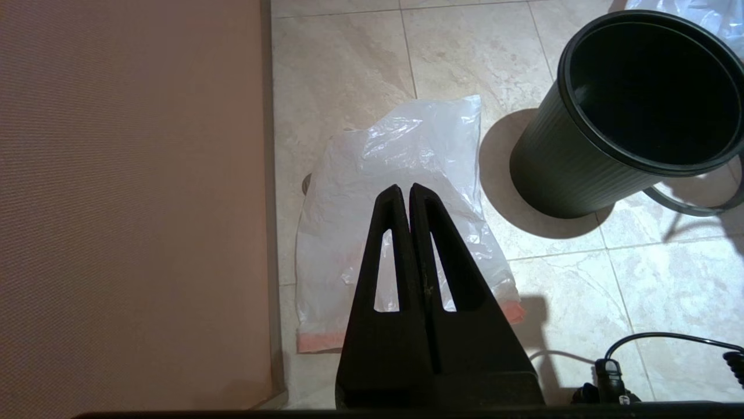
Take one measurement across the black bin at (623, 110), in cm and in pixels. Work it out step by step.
Real span ≈ 24.2 cm
Edges: (592, 21), (650, 186)
Span in pixels = sqrt((650 - 592)^2 + (186 - 21)^2) = 175 px
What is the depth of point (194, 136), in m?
0.39
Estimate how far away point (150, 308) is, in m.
0.29
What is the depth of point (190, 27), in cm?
40.7
